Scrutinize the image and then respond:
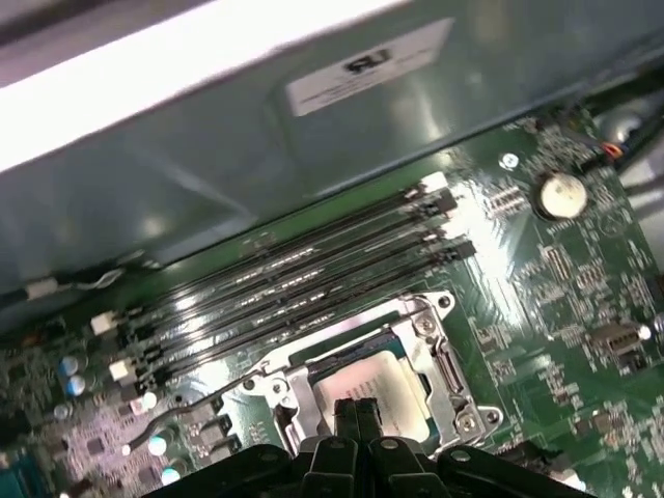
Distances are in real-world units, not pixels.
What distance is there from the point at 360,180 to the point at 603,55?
9.9 centimetres

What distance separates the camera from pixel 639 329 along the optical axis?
6.82 inches

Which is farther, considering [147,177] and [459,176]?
[459,176]

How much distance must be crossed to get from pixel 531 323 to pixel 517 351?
1.4 cm

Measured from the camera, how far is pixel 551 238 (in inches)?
7.35

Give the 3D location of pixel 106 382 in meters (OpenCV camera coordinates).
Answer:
(-0.102, 0.058, 0.185)

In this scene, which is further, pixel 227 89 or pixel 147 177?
pixel 147 177

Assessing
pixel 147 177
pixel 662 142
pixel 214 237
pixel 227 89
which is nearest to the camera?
pixel 227 89

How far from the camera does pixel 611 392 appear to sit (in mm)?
185

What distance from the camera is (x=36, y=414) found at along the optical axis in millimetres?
185

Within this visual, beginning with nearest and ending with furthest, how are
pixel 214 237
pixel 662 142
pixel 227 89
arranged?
pixel 227 89
pixel 214 237
pixel 662 142

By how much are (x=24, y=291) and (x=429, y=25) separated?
0.148 meters

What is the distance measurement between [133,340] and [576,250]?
0.656ft

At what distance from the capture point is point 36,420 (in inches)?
7.30

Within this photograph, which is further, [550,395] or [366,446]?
[550,395]

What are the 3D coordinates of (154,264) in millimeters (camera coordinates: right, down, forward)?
(-80, 4, 186)

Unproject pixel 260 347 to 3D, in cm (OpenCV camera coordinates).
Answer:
(-3.1, 4.2, 18.5)

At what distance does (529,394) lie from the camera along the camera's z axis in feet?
0.607

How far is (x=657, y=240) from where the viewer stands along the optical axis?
0.201 meters

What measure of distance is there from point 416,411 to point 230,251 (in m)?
0.108

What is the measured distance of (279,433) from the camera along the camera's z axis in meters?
0.182

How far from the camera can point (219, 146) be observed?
86mm

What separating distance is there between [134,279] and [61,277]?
1.50 inches
